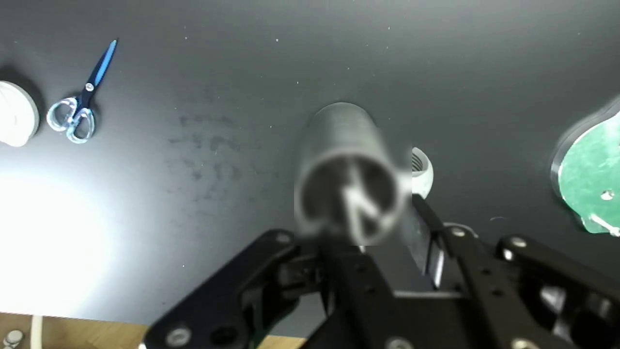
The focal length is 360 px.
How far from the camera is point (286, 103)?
0.492m

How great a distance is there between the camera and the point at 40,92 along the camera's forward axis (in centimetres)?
50.9

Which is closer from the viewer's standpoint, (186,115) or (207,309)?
(207,309)

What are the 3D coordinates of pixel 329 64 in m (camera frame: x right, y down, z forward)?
(0.023, -0.148, 0.472)

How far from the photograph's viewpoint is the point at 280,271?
0.111 m

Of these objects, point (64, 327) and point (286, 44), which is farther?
point (64, 327)

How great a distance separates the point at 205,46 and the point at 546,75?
0.449 meters

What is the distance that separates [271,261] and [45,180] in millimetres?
603

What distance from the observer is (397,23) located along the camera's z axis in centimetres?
45.1

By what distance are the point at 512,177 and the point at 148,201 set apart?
545 millimetres

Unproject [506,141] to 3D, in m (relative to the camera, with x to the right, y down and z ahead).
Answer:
(0.271, -0.049, 0.493)

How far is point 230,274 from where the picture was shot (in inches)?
3.95

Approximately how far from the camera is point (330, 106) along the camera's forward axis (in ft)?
1.588

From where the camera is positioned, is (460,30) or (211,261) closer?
(460,30)

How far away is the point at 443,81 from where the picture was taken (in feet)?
1.546

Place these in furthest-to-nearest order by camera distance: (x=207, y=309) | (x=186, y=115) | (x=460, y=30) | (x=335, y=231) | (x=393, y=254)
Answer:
(x=393, y=254)
(x=186, y=115)
(x=460, y=30)
(x=335, y=231)
(x=207, y=309)

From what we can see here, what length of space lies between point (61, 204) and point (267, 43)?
0.418 metres

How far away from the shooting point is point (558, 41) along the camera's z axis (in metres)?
0.449

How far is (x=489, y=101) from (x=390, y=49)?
5.97 inches

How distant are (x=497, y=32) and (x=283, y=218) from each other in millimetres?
386

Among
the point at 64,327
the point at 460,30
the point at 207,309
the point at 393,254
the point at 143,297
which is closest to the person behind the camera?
the point at 207,309

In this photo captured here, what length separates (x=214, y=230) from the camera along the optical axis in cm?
56.5

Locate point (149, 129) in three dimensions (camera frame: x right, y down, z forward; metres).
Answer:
(-0.236, -0.068, 0.517)
